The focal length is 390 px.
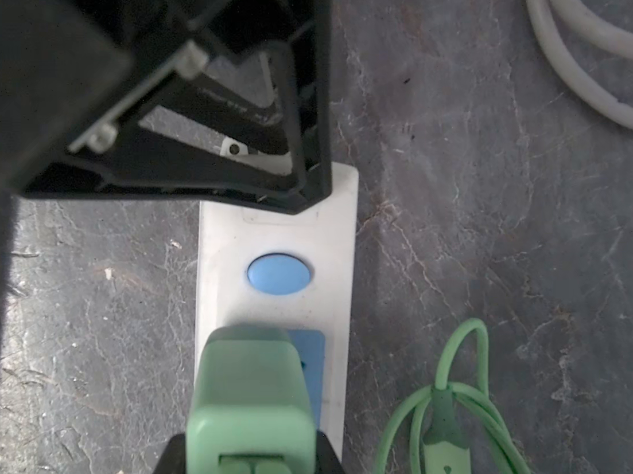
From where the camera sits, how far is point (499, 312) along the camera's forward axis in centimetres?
17.7

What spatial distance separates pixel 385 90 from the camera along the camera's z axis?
0.526 feet

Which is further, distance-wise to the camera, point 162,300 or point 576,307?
point 576,307

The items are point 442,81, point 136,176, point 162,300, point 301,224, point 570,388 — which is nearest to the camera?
point 136,176

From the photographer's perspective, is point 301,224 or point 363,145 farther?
point 363,145

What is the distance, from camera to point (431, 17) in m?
0.163

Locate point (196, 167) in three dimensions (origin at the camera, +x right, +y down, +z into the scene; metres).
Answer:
(-0.028, -0.015, 0.085)

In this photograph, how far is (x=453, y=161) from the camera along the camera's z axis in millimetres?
168

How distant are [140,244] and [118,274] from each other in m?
0.014

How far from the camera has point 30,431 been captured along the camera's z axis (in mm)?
132

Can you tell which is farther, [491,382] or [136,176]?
[491,382]

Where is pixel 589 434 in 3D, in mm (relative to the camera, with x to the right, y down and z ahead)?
(115, 81, 190)

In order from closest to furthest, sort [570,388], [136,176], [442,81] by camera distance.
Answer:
[136,176] → [442,81] → [570,388]

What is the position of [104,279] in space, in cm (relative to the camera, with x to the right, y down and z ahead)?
(-8.2, 1.5, 13.7)

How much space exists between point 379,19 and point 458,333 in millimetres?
119

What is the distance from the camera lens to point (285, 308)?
0.122m

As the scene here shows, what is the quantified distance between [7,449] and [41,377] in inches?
1.18

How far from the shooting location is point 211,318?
116 mm

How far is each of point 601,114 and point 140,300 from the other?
201 mm

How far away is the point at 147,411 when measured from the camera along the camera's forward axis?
14.3 centimetres

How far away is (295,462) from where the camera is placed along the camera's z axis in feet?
0.254

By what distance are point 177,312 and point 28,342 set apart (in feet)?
0.189

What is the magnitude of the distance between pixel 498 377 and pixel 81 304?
0.570 ft
